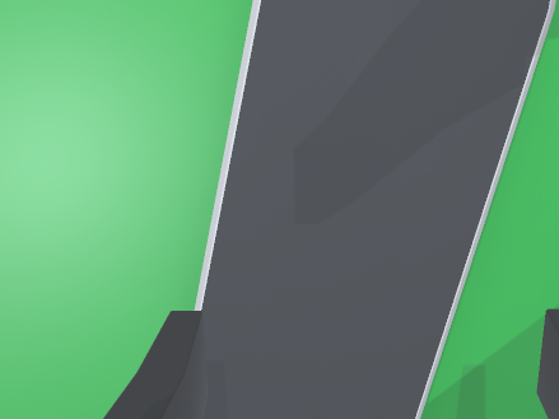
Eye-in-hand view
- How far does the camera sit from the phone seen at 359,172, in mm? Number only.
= 187
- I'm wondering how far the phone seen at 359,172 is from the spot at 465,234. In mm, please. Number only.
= 34
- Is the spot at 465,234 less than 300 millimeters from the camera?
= yes
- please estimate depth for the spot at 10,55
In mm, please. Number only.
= 189
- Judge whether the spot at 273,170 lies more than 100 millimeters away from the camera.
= yes
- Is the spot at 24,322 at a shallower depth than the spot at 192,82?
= no
